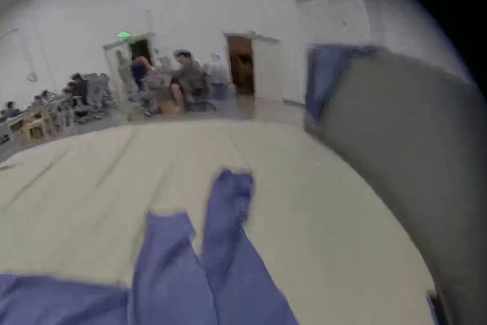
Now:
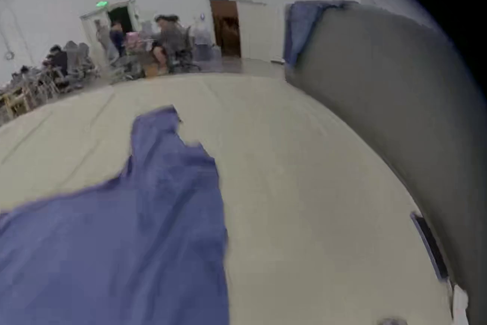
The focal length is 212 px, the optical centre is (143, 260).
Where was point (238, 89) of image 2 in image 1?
[260, 141]
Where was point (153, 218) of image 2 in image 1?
[174, 317]
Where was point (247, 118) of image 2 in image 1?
[272, 181]
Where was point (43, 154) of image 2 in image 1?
[55, 202]
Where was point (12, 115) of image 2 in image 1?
[30, 137]
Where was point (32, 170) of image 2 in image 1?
[43, 220]
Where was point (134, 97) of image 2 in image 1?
[153, 143]
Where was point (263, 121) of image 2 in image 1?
[288, 186]
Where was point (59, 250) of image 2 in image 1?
out of view
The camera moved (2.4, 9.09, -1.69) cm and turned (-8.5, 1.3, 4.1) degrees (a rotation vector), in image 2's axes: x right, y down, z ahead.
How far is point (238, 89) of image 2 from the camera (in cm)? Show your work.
Match in image 1: (260, 141)
Lens distortion: too large to triangulate
Estimated depth: about 60.4 cm
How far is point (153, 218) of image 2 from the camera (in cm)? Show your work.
Match in image 1: (174, 317)
Lens distortion: small
Corrected for the turn = (174, 317) rotated by (8.5, -1.3, -4.1) degrees = (171, 282)
Shift in y = 282 - 218 = 64 px
Pixels from centre = 282 - 260 = 22 px
Depth = (focal length * move down - pixels from centre * move ahead) / shift = (212 * 9.09 - 22 * (-1.69)) / 64 = (1927.08 - (-37.18)) / 64 = 1964.26 / 64 = 30.7 cm
